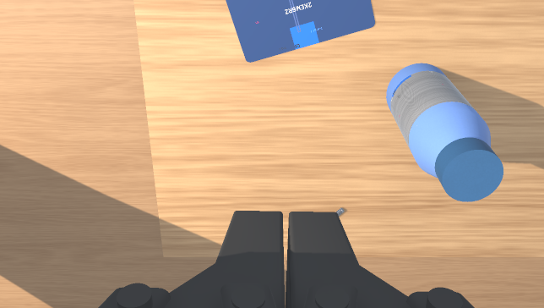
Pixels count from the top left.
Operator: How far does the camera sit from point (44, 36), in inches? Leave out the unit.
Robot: 13
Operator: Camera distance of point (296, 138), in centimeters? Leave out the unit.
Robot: 37
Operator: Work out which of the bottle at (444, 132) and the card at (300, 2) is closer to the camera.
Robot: bottle
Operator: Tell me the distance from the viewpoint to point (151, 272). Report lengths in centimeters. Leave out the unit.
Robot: 43
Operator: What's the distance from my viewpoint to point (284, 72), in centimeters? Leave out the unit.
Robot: 34
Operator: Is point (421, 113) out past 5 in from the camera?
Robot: yes
